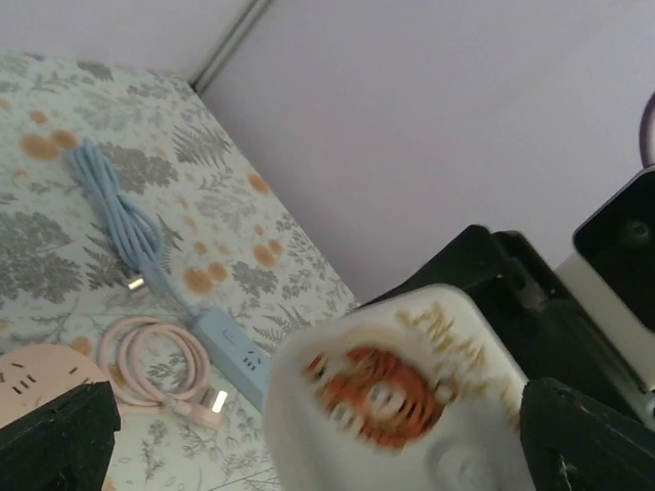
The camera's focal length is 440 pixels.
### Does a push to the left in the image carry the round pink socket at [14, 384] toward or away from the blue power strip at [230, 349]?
away from

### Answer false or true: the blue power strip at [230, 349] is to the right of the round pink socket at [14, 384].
true

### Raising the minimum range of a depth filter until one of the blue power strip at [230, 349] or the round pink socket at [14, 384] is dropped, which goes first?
the round pink socket

